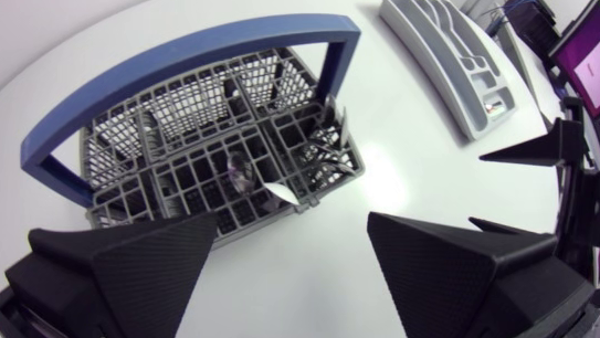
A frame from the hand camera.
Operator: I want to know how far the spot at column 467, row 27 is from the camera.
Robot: The distance from the camera to the spot at column 467, row 27 is 0.473 metres.
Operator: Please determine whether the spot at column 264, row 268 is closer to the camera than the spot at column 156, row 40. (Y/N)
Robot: Y
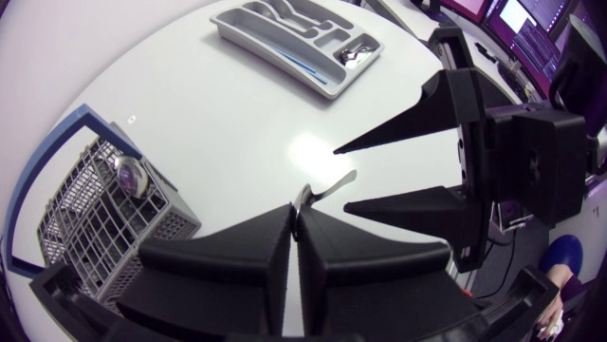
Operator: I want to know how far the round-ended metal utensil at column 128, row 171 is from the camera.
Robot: The distance from the camera to the round-ended metal utensil at column 128, row 171 is 0.147 metres.
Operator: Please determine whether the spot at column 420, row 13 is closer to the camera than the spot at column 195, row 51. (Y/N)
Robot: N
